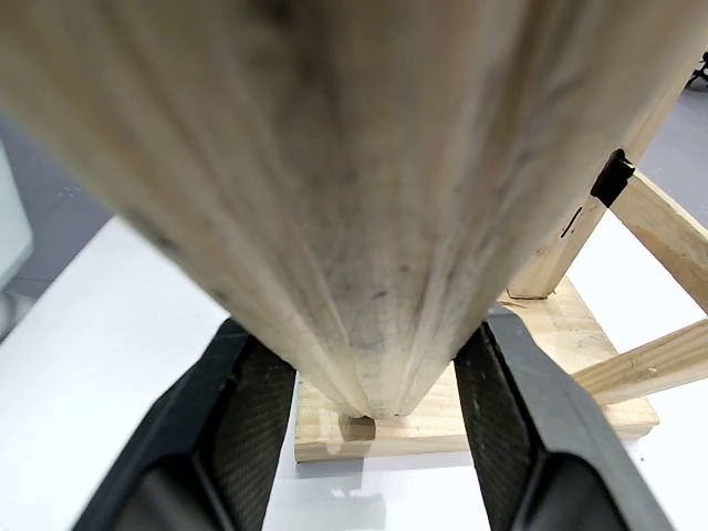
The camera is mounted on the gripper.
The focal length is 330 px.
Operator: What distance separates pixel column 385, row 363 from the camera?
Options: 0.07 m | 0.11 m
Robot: 0.07 m
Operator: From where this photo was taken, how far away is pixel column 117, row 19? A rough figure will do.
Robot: 0.03 m.
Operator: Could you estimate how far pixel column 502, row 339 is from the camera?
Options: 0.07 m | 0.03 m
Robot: 0.07 m
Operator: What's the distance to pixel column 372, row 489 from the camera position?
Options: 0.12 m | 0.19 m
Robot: 0.19 m
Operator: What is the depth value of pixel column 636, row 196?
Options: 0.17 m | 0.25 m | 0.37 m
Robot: 0.17 m
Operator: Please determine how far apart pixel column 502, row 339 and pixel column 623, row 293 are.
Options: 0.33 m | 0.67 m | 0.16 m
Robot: 0.33 m
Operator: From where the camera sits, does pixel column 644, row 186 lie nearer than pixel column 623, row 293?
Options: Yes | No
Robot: Yes
